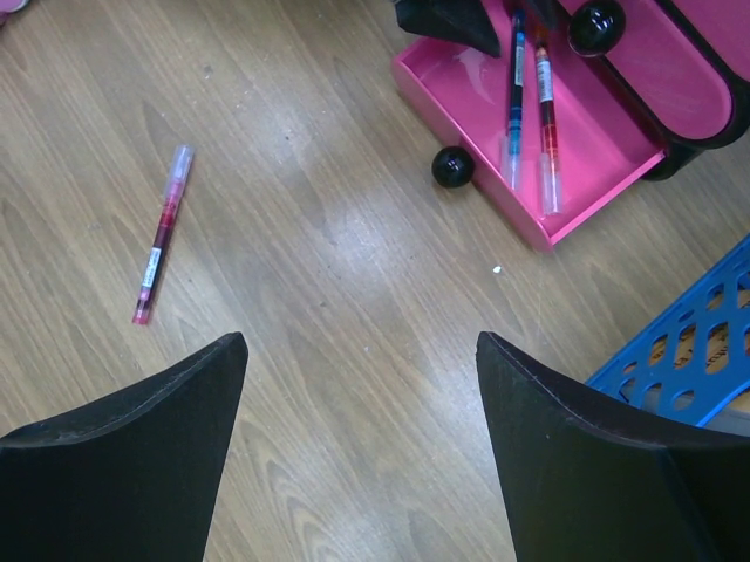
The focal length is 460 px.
1. Reading the objects left to right like words in a sentence, does the red pen at (183,155) come before or after the blue pen at (511,155)?
Before.
2. If the wrist rolled 180 degrees so the camera is upside down, would the red pen at (183,155) show up to the left or right of the blue pen at (511,155)?
Right.
